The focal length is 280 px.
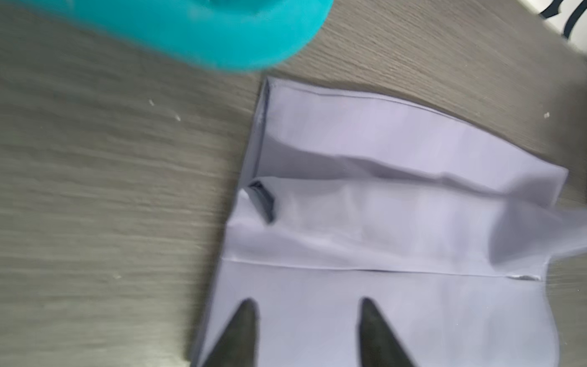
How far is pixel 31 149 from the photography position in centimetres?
13.4

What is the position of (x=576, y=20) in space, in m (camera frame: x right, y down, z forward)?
(0.409, -0.220, 0.370)

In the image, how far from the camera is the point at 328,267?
0.652 feet

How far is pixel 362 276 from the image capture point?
0.691 ft

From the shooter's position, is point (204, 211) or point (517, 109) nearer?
point (204, 211)

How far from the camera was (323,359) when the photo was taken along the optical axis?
202mm

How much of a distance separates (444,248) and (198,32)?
0.801ft

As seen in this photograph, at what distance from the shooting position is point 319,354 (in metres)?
0.200

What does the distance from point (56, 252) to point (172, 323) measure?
6.7cm

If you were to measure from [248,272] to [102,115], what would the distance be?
114mm

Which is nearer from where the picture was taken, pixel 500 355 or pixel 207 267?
pixel 207 267

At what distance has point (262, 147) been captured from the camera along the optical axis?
0.595 ft

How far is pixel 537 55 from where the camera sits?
33.6 centimetres

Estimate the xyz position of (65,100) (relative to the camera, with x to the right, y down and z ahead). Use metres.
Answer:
(-0.109, -0.038, 0.137)

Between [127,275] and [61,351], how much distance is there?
4.0 cm

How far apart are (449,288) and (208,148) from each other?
227mm

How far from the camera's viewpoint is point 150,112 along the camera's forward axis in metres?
0.152

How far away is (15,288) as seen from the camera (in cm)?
13.7

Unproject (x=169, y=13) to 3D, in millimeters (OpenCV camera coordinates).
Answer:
(-28, -36, 61)

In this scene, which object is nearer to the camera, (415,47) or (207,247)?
(207,247)

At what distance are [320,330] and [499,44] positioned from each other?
1.099 feet

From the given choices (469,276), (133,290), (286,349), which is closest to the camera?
(133,290)

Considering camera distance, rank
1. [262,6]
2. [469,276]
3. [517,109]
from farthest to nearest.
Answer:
[517,109] > [469,276] > [262,6]
